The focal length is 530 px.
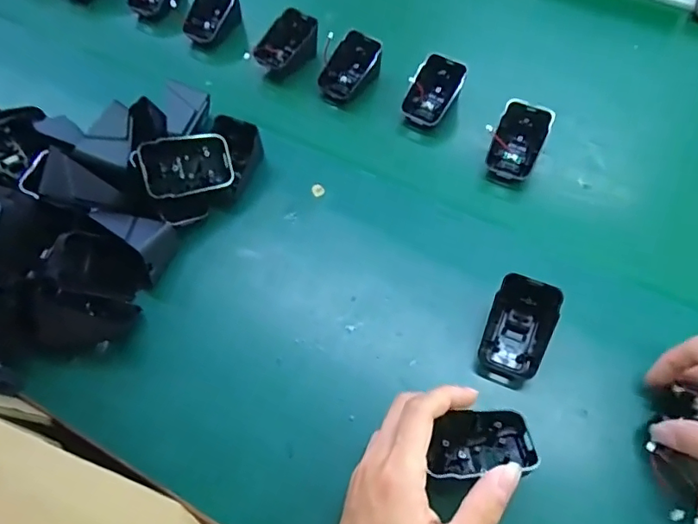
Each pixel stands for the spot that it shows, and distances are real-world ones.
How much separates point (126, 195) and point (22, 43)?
1.549ft

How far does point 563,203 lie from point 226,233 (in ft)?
0.97

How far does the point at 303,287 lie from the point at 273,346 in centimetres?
5.3

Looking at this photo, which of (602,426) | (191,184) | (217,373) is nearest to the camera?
(602,426)

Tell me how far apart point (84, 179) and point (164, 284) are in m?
0.10

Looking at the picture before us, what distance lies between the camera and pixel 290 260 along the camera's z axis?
444 mm

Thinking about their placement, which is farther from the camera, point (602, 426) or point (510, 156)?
point (510, 156)

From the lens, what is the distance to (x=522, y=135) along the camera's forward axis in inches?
18.88

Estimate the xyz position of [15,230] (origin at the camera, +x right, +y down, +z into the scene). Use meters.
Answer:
(-0.260, -0.025, 0.431)

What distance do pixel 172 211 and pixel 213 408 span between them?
16.2 cm

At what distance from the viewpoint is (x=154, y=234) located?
16.75 inches

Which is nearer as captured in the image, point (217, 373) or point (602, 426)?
point (602, 426)

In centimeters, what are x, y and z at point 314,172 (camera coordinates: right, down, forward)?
(-3.1, -8.0, 48.0)

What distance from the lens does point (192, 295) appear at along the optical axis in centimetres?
42.7

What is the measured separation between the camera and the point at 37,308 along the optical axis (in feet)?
1.34

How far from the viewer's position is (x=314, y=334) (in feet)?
1.35

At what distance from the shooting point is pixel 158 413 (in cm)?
39.1

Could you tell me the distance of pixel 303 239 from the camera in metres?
0.45

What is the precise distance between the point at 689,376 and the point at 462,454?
0.572 feet

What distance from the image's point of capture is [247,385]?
0.40 meters

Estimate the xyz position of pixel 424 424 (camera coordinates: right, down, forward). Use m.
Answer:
(0.043, 0.093, 0.304)

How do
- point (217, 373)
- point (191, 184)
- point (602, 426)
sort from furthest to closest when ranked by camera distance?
point (191, 184) → point (217, 373) → point (602, 426)

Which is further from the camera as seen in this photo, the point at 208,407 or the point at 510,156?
the point at 510,156
